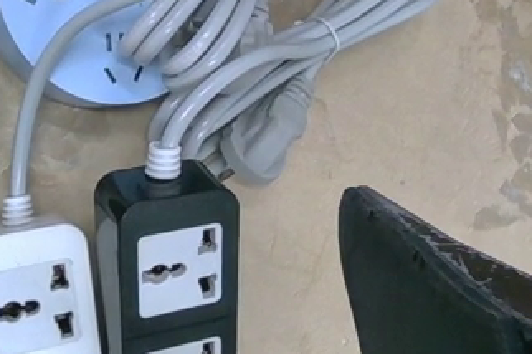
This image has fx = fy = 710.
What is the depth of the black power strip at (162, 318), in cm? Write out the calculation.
Real span ≈ 5.3 cm
Endpoints: (103, 318), (237, 318)
Span in pixels = 237 - 103 = 134 px
Depth = focal length · real span / span in pixels = 710 · 5.3 / 134 = 28.1 cm
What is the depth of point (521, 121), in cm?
42.4
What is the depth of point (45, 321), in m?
0.28
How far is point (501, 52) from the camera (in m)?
0.42
